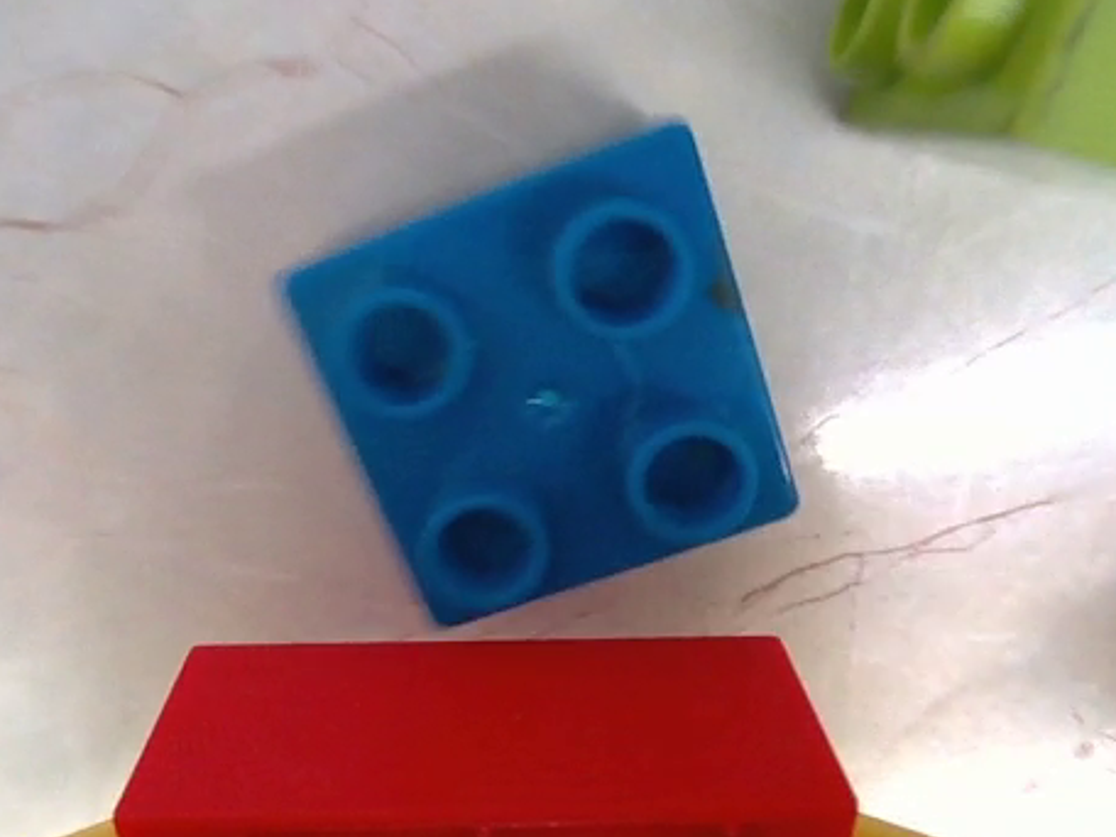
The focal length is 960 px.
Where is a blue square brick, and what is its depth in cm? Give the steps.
Pixel: (537, 360)
Endpoints: (356, 443), (742, 315)
Size in pixels = sqrt((742 - 356)^2 + (443 - 315)^2) = 407 px
Physical size ≈ 3.1 cm
Depth = focal length * physical size / size in pixels = 960 * 3.1 / 407 = 7.3 cm
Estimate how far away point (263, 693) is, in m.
0.075
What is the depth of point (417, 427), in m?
0.075
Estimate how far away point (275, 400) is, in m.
0.093
